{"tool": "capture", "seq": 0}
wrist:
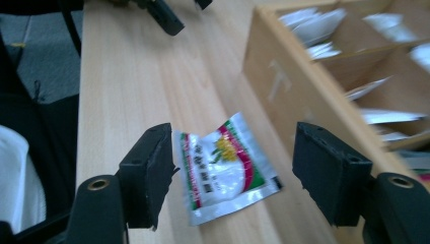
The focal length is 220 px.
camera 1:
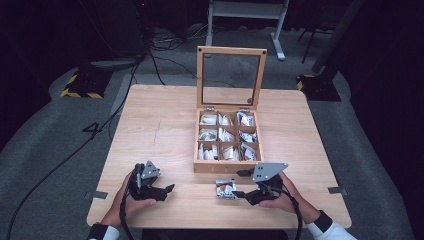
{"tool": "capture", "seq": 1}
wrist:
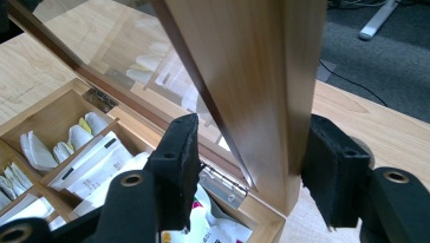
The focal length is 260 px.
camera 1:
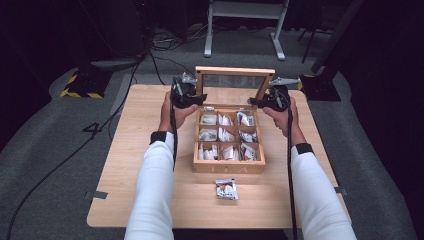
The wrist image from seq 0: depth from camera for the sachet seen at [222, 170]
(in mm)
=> 172 millimetres.
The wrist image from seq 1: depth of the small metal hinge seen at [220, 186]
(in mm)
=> 170 millimetres.
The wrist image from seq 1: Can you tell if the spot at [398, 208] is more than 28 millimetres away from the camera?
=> Yes.
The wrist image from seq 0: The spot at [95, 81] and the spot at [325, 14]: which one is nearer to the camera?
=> The spot at [325, 14].
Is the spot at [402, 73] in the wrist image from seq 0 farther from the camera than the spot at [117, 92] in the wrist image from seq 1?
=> No.
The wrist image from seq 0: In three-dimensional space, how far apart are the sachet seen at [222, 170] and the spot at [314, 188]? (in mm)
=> 95 millimetres.
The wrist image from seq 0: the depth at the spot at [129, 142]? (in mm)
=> 191 millimetres.
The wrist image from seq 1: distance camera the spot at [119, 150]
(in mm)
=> 213 millimetres.
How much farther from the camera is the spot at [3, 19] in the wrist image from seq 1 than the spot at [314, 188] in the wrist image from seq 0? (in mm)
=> 82 millimetres.
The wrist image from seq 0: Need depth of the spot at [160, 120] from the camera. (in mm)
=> 206 millimetres.
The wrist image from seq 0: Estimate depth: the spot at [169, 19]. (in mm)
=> 238 millimetres.
